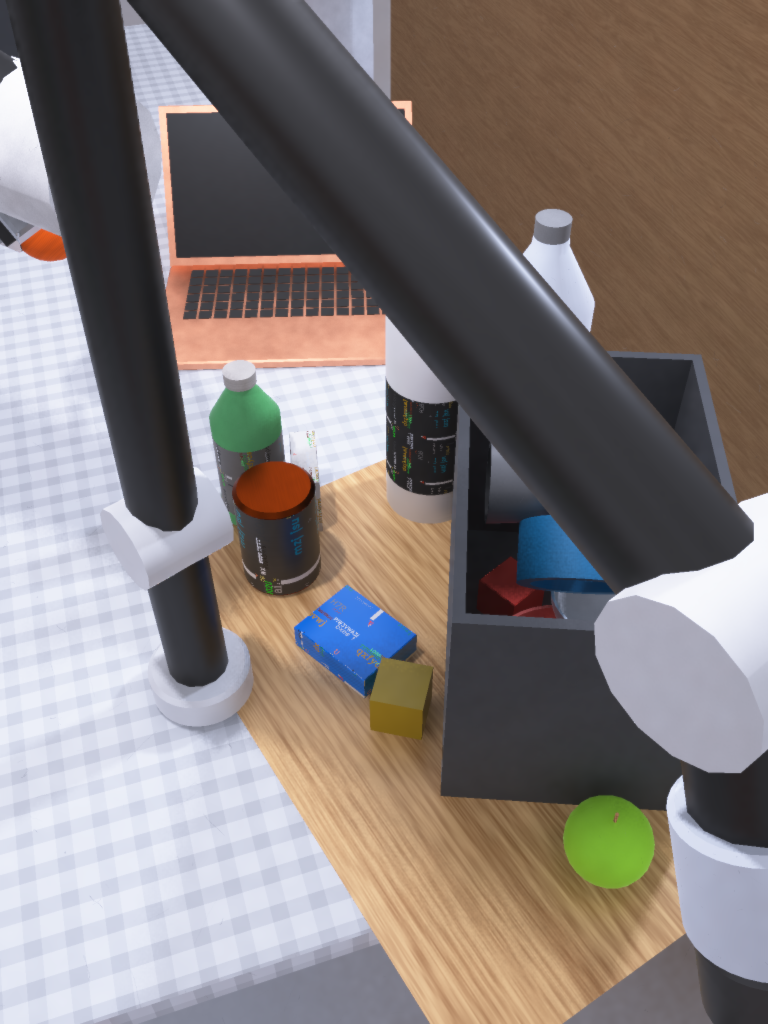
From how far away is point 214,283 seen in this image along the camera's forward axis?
1299 millimetres

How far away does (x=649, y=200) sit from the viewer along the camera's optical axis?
1.32 meters

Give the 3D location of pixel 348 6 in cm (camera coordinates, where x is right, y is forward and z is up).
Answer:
(-8.1, 229.0, 115.2)

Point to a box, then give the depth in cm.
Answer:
[354,638], 87.6 cm

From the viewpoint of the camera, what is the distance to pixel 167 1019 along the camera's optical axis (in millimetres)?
1494

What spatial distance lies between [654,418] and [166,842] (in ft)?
1.92

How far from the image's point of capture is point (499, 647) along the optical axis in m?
0.66

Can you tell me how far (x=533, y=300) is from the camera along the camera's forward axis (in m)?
0.33

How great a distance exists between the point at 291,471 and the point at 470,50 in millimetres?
1185

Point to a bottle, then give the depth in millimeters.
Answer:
[243, 428], 918 millimeters

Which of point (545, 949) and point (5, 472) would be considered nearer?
point (545, 949)

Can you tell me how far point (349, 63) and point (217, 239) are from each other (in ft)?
3.32

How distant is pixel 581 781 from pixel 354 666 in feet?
0.69

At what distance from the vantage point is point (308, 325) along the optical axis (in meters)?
1.23

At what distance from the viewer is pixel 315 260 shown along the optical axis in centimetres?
133.5

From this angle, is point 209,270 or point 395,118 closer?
point 395,118

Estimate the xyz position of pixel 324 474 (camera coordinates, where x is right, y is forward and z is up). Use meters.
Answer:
(-0.063, 1.063, 0.040)

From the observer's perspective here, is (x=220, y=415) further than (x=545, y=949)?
Yes

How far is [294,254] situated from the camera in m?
1.33
